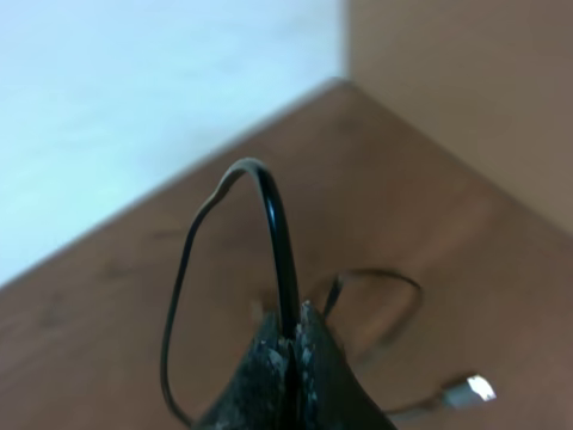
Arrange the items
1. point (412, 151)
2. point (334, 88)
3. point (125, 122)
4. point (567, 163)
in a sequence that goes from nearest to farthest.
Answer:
point (567, 163), point (125, 122), point (412, 151), point (334, 88)

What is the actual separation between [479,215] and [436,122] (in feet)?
0.46

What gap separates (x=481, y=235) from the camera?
0.46m

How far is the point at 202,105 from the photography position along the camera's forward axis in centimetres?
52.2

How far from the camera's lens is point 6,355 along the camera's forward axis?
461 mm

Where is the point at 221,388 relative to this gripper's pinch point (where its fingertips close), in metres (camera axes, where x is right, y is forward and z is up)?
(-0.068, 0.312, -0.149)

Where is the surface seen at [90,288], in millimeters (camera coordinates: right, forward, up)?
(-253, 496, -95)

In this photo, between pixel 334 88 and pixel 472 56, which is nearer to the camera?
pixel 472 56

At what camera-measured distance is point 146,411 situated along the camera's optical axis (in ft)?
1.33

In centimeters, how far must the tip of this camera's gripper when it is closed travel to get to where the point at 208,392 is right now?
35.8

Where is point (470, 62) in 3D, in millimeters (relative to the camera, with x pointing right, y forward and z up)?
(206, 430, 170)

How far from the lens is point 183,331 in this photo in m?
0.45

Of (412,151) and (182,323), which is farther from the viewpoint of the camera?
(412,151)

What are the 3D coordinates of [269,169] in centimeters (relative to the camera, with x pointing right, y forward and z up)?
(-2.5, 56.2, 6.7)

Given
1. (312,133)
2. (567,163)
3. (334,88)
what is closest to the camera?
(567,163)

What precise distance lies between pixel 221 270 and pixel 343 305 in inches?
6.13

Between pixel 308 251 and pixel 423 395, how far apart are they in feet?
0.65

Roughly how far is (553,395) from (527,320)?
71mm

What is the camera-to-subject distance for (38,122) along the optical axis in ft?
1.34

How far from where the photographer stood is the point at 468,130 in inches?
19.15

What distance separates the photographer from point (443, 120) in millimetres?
511

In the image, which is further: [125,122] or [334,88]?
[334,88]

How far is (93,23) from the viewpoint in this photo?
387 mm

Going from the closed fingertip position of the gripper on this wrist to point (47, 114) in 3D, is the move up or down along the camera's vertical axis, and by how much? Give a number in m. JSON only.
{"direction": "up", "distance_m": 0.142}

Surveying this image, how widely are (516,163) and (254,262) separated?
332 millimetres

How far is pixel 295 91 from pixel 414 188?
24.2 centimetres

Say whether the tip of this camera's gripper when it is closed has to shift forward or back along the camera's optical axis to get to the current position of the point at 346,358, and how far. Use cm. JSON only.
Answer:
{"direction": "forward", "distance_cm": 31.1}
